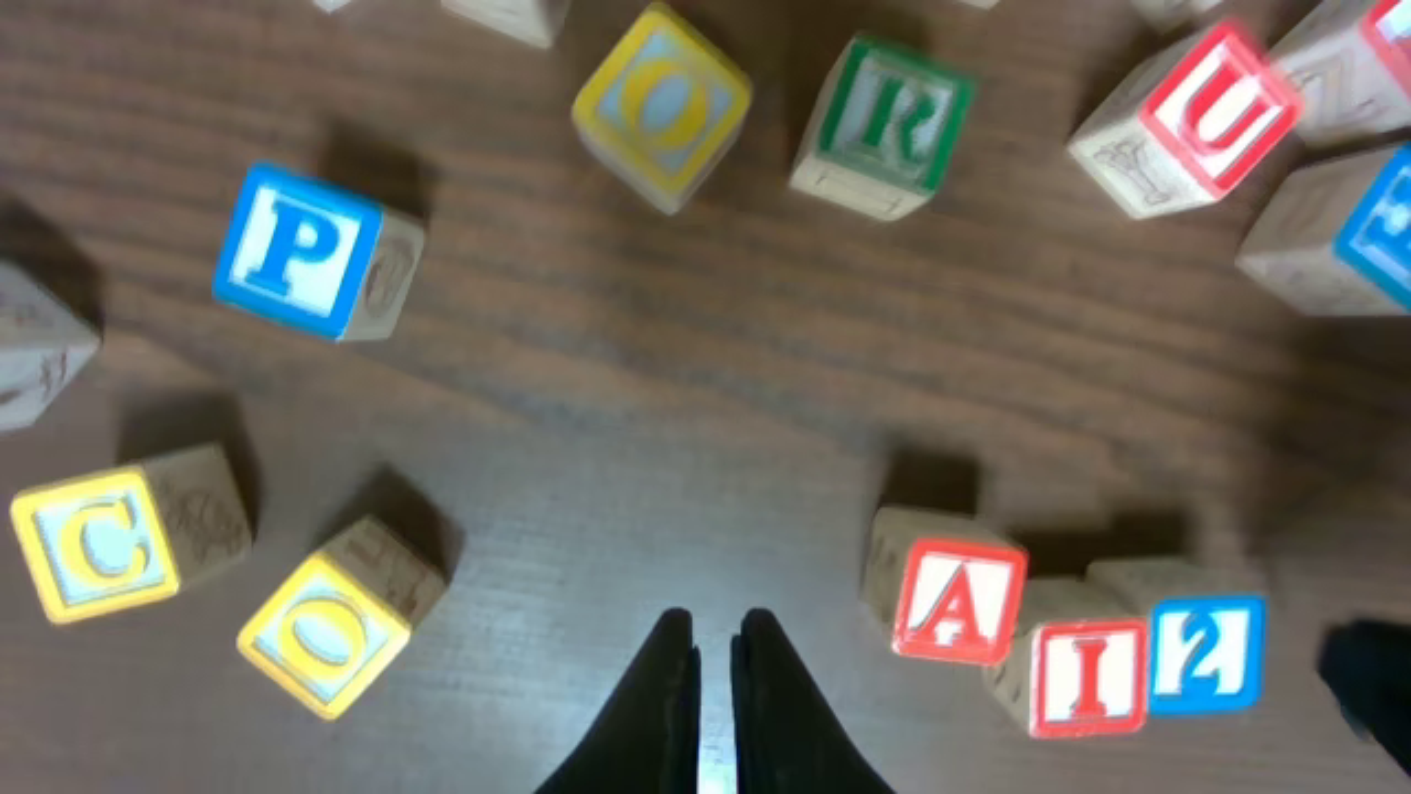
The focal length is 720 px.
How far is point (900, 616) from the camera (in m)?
0.173
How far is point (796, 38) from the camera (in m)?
0.186
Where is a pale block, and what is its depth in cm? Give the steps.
Location: (135, 530)
Endpoints: (117, 469), (150, 600)
Apparent size = sqrt((150 - 117)**2 + (600 - 469)**2) = 135 px
Actual size ~ 3.0 cm
Depth = focal length * actual size / apparent size = 720 * 3.0 / 135 = 16.0 cm
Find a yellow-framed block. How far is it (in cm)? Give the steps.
Location: (80, 508)
Endpoints: (26, 564), (162, 525)
Apparent size = sqrt((162 - 26)**2 + (564 - 525)**2) = 141 px
Actual size ~ 3.0 cm
Depth = focal length * actual size / apparent size = 720 * 3.0 / 141 = 15.3 cm
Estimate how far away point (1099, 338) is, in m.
0.200
